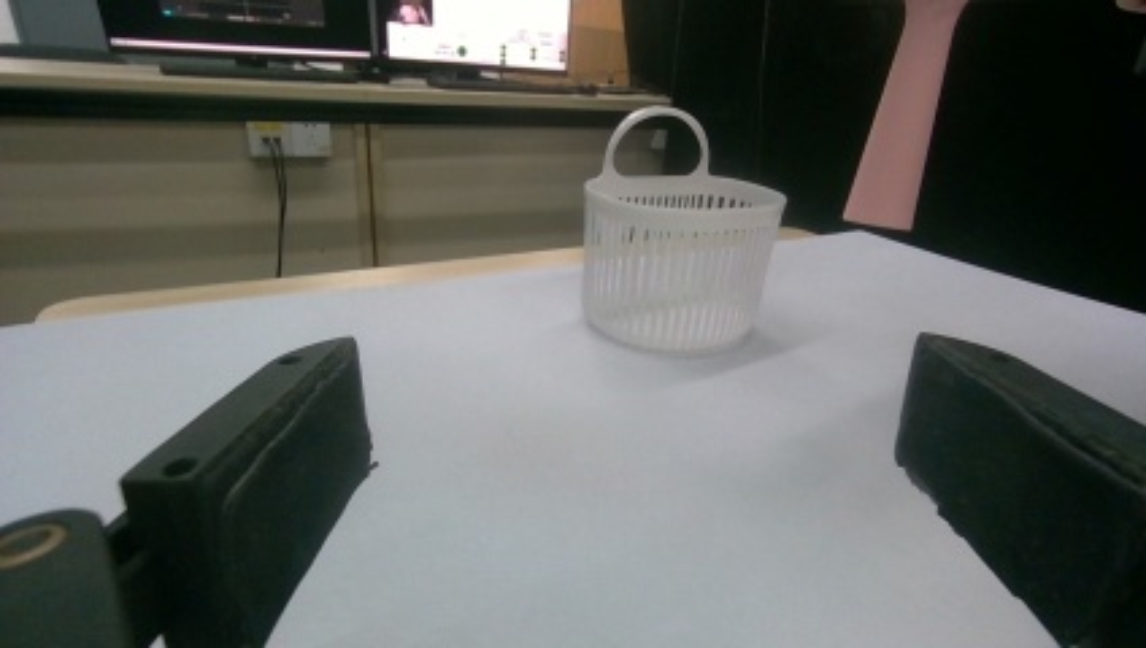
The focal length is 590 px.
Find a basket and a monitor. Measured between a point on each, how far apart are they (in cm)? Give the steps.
Basket: pixel (682, 230), depth ≈ 33.2 cm
Monitor: pixel (436, 33), depth ≈ 168.2 cm
Difference across the image ≈ 91.0 cm
Depth difference = 168.2 − 33.2 = 135.0 cm
Straight-line distance = √(difference across the image² + depth difference²) = √(91.0² + 135.0²) = 162.8 cm
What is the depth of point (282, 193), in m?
1.337
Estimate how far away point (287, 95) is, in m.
1.208
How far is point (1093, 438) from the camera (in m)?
0.064
